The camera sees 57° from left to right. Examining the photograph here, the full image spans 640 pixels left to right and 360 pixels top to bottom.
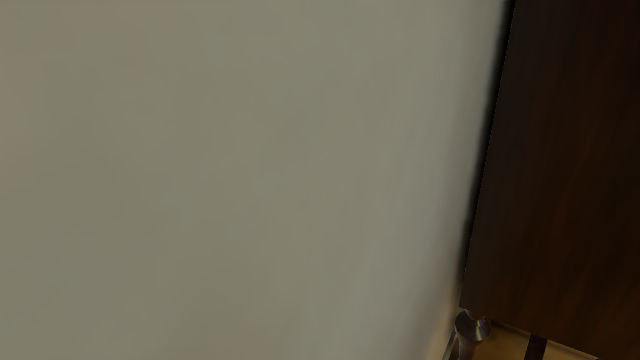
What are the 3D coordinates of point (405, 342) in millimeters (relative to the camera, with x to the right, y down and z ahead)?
(121, 230, 842)

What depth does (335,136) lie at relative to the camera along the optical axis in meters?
0.36

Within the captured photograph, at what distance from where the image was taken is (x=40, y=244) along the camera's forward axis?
0.17 meters

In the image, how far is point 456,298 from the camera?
4.401ft

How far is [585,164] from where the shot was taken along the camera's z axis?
88.2 cm

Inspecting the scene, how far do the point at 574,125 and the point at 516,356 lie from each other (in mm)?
848

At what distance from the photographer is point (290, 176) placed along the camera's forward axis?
0.32m

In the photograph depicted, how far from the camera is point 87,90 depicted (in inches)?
6.66

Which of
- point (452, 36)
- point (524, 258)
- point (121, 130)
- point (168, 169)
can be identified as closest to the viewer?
point (121, 130)

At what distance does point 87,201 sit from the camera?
18.2cm

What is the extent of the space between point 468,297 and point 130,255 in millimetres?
1106

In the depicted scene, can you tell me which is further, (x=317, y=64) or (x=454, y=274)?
(x=454, y=274)

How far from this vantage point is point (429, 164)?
638 mm

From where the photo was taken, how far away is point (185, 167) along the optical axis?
22.4 cm

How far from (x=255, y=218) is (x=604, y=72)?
64.8 centimetres

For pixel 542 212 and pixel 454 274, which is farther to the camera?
pixel 454 274

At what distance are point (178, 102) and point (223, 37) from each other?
32 mm

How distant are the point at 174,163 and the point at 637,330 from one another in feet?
3.56

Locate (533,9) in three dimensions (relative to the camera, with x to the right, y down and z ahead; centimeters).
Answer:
(27.3, -21.8, 76.2)

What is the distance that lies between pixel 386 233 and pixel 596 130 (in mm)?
451

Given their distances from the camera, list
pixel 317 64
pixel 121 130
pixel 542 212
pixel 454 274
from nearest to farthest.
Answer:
pixel 121 130 → pixel 317 64 → pixel 542 212 → pixel 454 274

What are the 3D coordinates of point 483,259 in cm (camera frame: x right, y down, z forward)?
(31.0, 15.1, 112.8)

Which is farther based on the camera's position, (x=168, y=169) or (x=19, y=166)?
(x=168, y=169)
